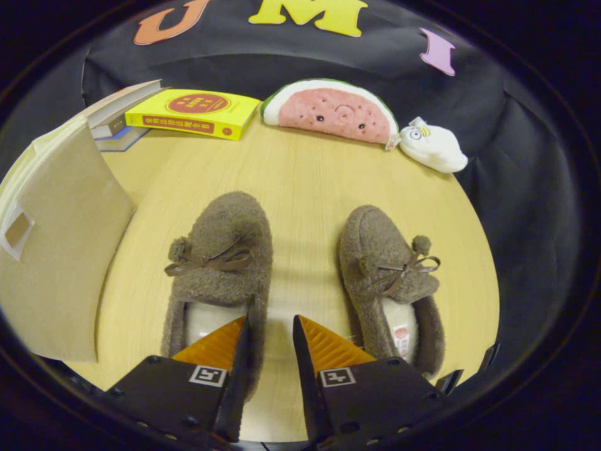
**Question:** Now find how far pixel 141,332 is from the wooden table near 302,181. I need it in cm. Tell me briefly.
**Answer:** ~30.1 centimetres

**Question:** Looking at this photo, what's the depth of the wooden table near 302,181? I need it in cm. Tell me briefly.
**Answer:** About 29.1 centimetres.

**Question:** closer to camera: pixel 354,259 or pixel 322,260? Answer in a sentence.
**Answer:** The nearer one is pixel 354,259.

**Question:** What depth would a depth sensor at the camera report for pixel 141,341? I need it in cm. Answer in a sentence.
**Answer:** The camera is 11.4 centimetres from pixel 141,341.

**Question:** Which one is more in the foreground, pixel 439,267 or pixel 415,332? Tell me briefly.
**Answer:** Should be pixel 415,332.

